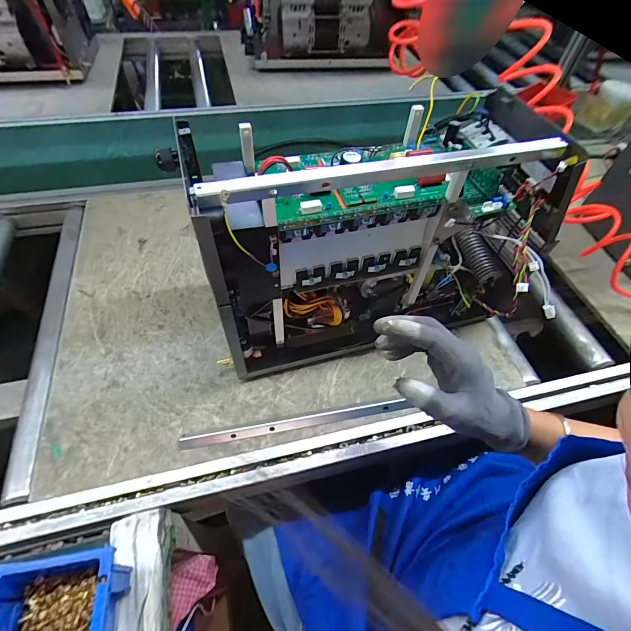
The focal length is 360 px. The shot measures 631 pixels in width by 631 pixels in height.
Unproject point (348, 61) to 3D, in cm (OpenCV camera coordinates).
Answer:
(11.5, -87.6, 123.8)

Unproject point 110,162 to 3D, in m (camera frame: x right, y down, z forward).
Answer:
(-0.493, -0.367, 0.862)

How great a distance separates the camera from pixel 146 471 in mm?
463

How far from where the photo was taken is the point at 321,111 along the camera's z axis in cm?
107.6

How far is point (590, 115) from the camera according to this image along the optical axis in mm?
1021

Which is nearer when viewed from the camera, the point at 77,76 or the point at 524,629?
the point at 524,629

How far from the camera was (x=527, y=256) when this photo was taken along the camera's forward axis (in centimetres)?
41.4

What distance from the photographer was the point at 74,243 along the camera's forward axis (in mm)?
696

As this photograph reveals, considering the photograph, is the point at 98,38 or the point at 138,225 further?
the point at 98,38

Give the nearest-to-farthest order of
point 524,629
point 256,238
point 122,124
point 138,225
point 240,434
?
1. point 524,629
2. point 256,238
3. point 240,434
4. point 138,225
5. point 122,124

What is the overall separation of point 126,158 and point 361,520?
95.5cm

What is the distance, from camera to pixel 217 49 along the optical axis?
138.9 cm

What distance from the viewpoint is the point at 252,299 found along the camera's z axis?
0.46 meters

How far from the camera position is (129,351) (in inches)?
22.17

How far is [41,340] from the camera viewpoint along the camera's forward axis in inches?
23.54

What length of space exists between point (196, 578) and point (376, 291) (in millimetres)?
503

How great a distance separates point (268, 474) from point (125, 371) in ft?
0.88

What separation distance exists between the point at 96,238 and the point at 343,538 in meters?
0.69

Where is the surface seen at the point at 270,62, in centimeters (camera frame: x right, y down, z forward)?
(-15.3, -85.7, 121.4)

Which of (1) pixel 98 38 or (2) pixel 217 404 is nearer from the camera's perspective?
(2) pixel 217 404

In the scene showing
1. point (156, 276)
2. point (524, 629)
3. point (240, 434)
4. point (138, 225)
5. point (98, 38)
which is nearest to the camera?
point (524, 629)

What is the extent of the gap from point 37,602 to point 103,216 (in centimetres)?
64.2

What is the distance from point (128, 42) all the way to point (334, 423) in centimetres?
163.8
